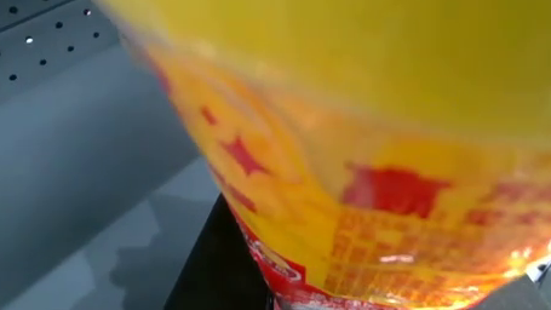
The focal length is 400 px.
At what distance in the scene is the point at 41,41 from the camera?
319mm

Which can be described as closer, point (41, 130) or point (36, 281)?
point (36, 281)

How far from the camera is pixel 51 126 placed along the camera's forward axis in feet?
1.019

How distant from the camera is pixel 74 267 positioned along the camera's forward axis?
254 mm

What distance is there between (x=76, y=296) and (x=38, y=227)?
0.182 feet

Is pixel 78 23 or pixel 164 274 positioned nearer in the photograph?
pixel 164 274

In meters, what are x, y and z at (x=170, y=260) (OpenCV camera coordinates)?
(-0.067, 0.068, 0.260)

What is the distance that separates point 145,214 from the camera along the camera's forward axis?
27.6 centimetres

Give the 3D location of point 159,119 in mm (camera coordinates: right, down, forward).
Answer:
(-92, -29, 323)

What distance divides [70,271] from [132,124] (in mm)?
117

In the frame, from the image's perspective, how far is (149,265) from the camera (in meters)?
0.258

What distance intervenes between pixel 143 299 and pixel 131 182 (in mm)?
84

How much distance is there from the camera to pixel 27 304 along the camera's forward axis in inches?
9.46

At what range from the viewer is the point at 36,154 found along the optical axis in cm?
29.6

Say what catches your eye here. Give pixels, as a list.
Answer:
- held can (402, 165)

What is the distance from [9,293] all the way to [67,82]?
0.561 feet

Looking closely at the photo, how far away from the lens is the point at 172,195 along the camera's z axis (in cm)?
28.6
